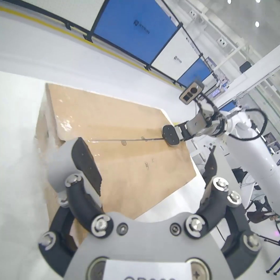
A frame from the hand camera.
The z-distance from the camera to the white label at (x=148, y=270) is 4.7 cm.
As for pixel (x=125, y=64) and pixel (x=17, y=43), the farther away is pixel (x=125, y=64).
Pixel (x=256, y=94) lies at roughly 667.0 cm from the camera.
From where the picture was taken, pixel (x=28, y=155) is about 27.5 cm away.
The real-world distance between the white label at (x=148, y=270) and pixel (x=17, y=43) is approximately 184.6 cm.
